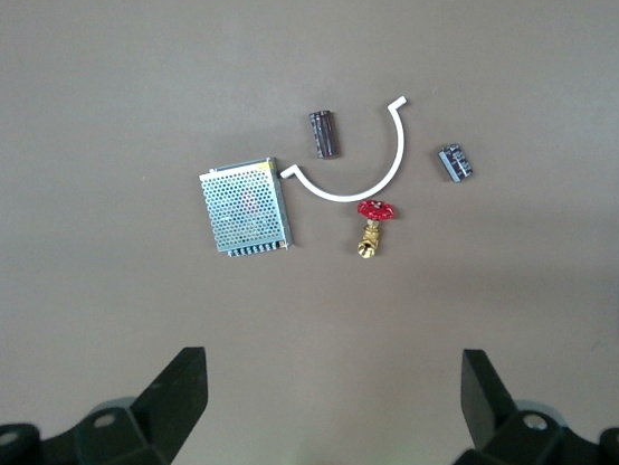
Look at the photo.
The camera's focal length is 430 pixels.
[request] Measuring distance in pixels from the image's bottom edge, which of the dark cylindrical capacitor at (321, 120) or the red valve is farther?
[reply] the dark cylindrical capacitor
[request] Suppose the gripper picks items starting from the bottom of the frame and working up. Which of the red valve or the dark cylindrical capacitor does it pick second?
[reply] the dark cylindrical capacitor
